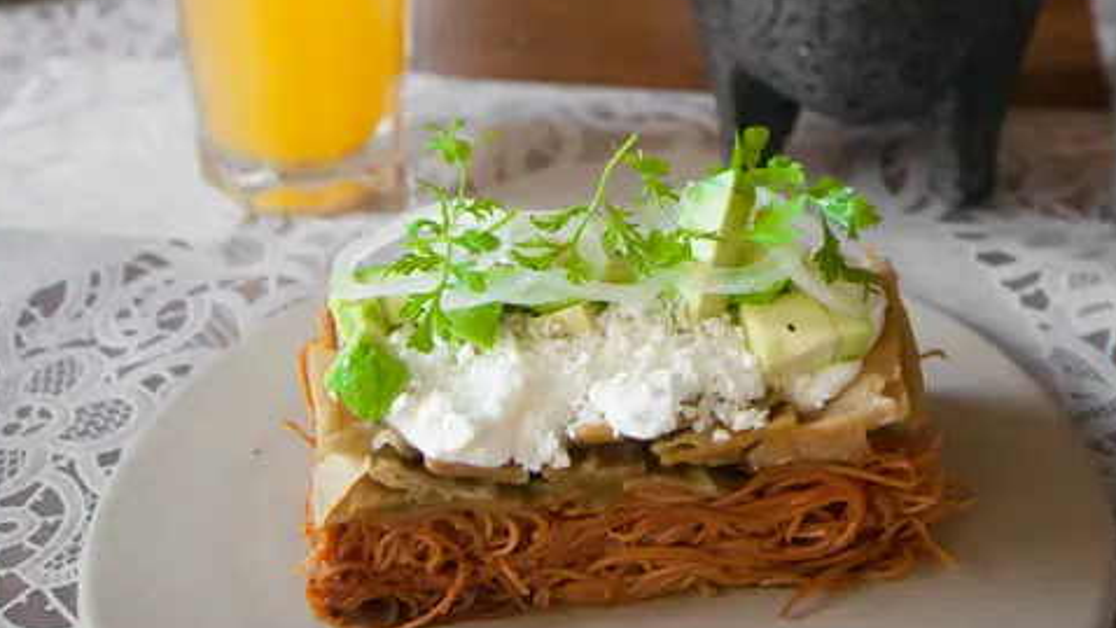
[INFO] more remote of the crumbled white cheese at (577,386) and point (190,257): Point (190,257).
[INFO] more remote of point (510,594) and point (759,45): Point (759,45).
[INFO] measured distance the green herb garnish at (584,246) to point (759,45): 15 cm.
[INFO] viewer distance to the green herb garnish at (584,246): 77 cm.
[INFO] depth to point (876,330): 76 cm.
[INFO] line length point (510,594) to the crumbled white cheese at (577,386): 5 cm.
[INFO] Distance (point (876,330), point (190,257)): 23 cm.
